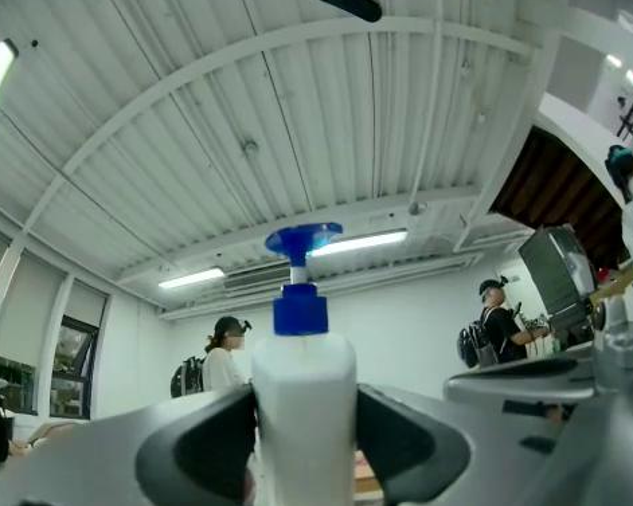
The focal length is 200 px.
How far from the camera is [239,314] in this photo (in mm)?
3451

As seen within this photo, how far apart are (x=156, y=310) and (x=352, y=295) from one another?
381.5cm

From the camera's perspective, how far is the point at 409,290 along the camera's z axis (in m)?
3.22

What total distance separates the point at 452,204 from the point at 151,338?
5.40m

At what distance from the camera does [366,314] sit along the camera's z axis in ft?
10.24

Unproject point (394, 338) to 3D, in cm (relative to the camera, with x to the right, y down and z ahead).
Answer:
(122.6, 130.4, 285.0)

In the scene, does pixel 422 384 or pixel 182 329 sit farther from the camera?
pixel 182 329

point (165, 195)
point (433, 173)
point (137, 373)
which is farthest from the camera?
point (137, 373)

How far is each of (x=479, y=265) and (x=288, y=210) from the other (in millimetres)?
3570

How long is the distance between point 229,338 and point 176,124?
169.5cm

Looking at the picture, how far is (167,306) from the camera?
3.34 m

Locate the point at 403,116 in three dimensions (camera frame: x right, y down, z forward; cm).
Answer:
(74.2, -119.7, 155.8)

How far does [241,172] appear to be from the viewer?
1796 mm

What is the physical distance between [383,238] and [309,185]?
1.01 m

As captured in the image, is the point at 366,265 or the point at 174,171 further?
the point at 366,265

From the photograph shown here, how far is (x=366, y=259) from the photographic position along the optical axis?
3317 millimetres

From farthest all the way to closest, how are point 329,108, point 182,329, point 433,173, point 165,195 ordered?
point 182,329 → point 433,173 → point 165,195 → point 329,108

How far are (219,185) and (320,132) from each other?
105.3cm

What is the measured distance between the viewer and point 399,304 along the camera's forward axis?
123.28 inches

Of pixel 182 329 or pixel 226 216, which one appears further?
pixel 182 329

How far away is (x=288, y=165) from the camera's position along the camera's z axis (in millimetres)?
1835

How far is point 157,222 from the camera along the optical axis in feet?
6.56

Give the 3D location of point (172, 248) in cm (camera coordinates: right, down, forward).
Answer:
(-192.9, -11.0, 240.2)
